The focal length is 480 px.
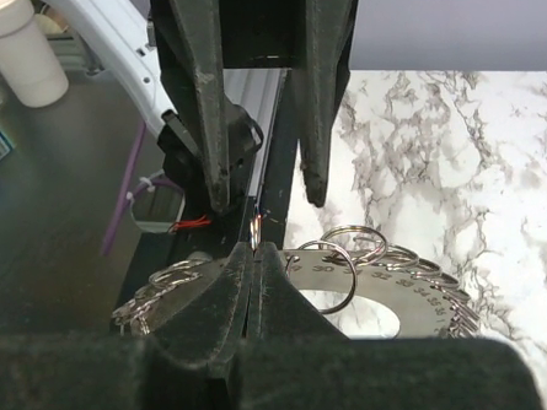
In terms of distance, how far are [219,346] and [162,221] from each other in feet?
1.653

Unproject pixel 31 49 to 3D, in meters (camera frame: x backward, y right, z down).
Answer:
(-0.649, -0.330, -0.212)

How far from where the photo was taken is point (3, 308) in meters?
0.513

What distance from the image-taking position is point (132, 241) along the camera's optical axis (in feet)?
1.804

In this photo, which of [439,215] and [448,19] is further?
[448,19]

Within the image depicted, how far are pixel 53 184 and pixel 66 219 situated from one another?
0.066m

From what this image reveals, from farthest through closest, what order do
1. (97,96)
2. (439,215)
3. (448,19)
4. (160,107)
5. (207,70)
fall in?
1. (97,96)
2. (448,19)
3. (439,215)
4. (160,107)
5. (207,70)

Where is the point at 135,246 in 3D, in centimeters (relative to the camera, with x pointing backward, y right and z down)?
(-54.6, -15.5, 4.6)

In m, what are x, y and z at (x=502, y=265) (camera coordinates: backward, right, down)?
(-0.486, 0.231, 0.061)

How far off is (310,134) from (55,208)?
52.8 centimetres

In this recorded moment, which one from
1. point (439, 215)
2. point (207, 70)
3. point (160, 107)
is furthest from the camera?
point (439, 215)

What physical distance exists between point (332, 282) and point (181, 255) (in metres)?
0.391

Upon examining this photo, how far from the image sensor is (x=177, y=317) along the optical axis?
3.56 inches

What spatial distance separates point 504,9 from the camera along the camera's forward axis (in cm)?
63.3

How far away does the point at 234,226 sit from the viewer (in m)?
0.546

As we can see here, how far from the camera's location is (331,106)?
5.64 inches

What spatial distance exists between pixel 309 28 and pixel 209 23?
1.16 inches

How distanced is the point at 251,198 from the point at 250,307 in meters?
0.477

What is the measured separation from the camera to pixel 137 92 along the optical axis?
45.0 cm

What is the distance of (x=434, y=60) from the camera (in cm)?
70.8

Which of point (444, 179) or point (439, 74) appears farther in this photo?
point (439, 74)

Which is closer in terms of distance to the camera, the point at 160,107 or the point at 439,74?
the point at 160,107

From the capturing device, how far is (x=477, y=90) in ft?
2.120
